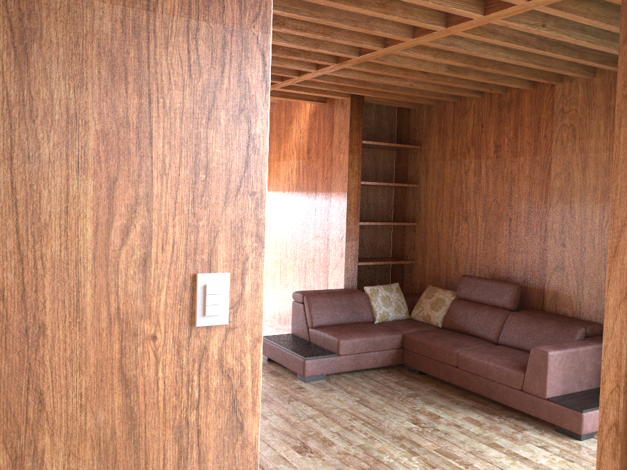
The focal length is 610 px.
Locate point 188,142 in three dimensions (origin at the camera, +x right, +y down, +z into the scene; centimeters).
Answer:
(-29, -21, 143)

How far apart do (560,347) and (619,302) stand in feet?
5.13

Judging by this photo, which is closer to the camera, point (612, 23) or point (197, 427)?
point (197, 427)

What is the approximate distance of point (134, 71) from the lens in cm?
136

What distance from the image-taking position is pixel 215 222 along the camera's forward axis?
4.82 feet

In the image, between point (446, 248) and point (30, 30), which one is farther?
point (446, 248)

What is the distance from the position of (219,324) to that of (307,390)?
3024 millimetres

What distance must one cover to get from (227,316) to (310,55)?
9.78 ft

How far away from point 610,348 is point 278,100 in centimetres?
509

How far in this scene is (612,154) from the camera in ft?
13.8

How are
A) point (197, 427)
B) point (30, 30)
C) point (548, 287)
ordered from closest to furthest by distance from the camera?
1. point (30, 30)
2. point (197, 427)
3. point (548, 287)

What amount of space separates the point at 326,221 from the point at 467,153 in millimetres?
1477

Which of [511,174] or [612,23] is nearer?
[612,23]

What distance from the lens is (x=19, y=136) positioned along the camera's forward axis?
1255 millimetres

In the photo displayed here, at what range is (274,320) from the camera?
687 cm

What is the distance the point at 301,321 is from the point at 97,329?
153 inches

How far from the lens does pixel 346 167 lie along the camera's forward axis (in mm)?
5638

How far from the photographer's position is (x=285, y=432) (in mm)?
3575

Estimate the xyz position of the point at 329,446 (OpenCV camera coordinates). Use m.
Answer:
(0.09, 1.16, 3.39)

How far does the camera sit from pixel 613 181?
240cm

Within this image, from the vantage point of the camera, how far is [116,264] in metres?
1.36

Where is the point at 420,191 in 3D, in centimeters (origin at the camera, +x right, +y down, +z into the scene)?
(106, -43, 601)

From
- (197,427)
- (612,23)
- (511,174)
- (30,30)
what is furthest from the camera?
(511,174)
